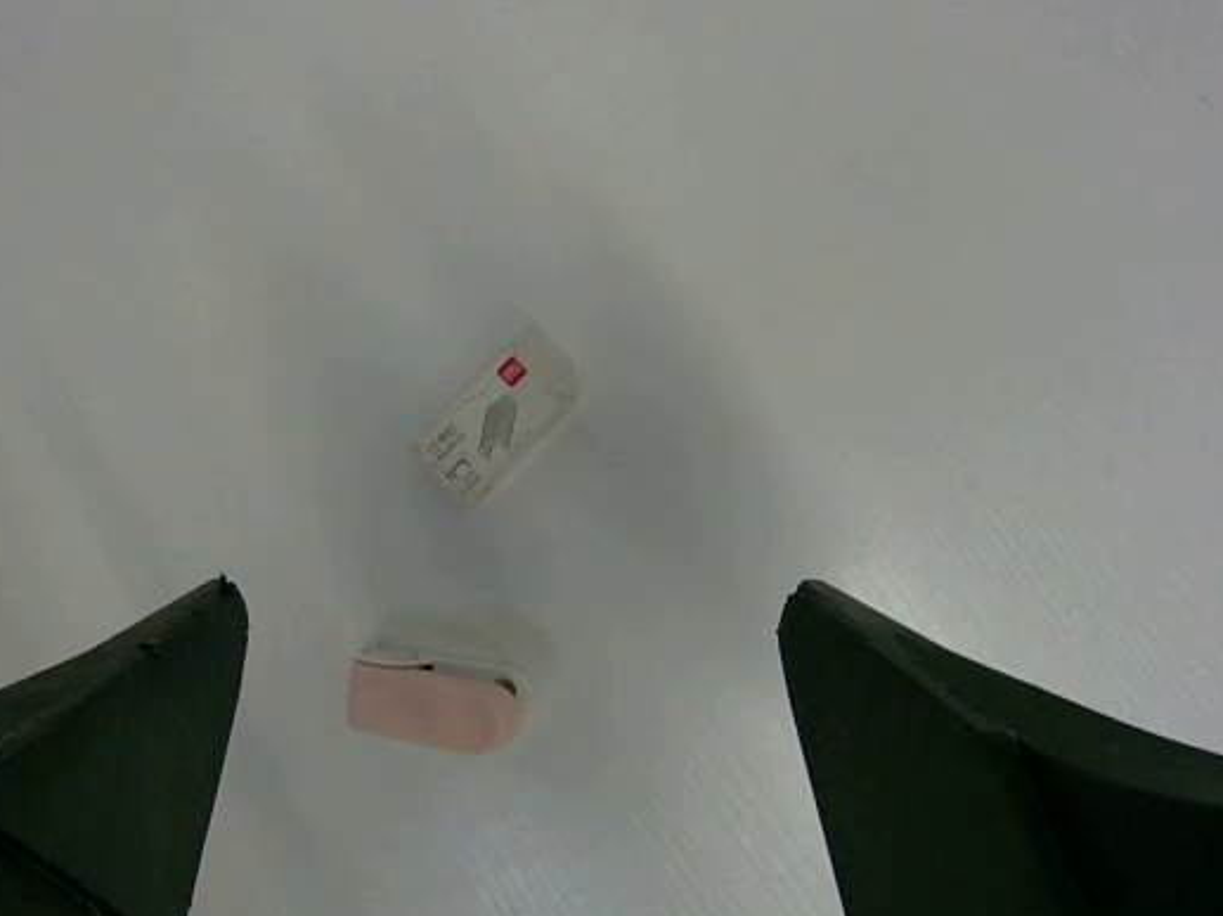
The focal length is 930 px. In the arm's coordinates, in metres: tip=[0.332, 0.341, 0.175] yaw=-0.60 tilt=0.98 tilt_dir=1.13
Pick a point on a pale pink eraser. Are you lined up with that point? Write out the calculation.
Pale pink eraser: at (422, 706)
Spot straight below the gripper: (638, 579)
Error right in the image ~ -0.069 m
Error up in the image ~ -0.041 m
Image right, in the arm's axes = (cos(yaw), sin(yaw)) = (cos(-0.60), sin(-0.60)) = (0.825, -0.565)
Image up, in the arm's axes = (-sin(yaw), cos(yaw)) = (0.565, 0.825)
Move = error right * image right + error up * image up = -0.069 * (0.825, -0.565) + (-0.041) * (0.565, 0.825) = (-0.080, 0.005) m
Target = tip + move = (0.332, 0.341) + (-0.080, 0.005) = (0.252, 0.346) m
Length of the move = sqrt((-0.080)**2 + 0.005**2) = 0.080 m
Lined up (within 0.02 m)? 0.080 >= 0.02, so no
